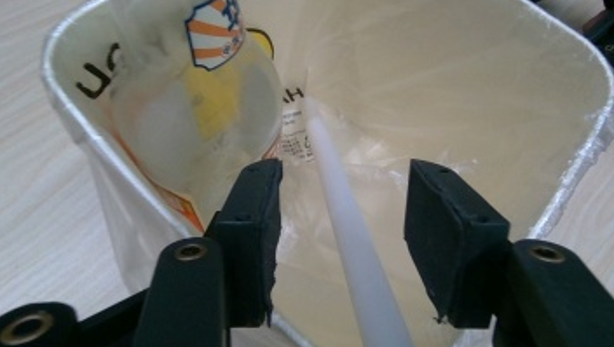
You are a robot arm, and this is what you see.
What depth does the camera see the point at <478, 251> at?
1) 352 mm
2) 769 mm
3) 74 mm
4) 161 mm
3
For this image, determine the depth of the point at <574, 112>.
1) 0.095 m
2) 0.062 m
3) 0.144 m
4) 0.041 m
3
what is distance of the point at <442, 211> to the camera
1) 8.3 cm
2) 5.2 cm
1
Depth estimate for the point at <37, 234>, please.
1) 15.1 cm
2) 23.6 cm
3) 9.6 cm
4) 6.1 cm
2
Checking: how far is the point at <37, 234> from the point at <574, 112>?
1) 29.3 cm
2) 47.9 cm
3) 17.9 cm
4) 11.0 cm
1
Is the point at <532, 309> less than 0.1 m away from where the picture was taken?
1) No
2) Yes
2
